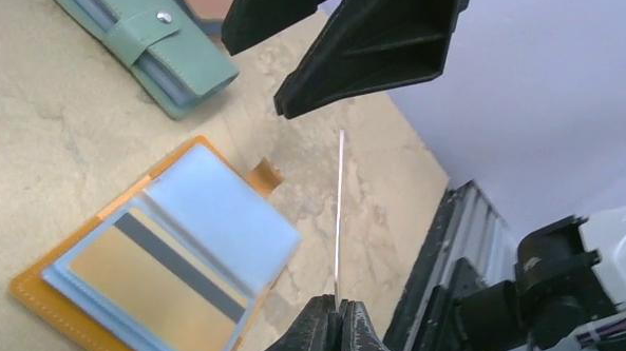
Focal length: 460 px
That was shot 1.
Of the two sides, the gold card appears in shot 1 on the left.
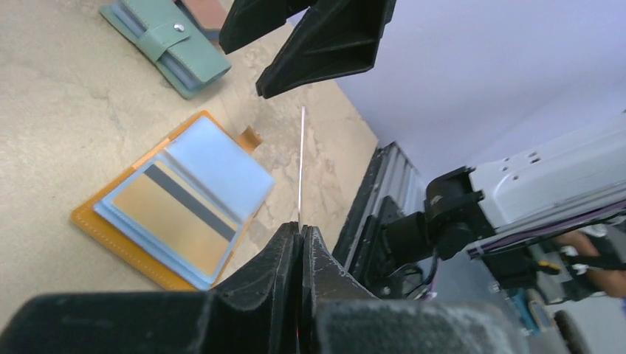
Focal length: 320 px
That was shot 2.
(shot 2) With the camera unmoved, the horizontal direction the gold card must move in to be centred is right.
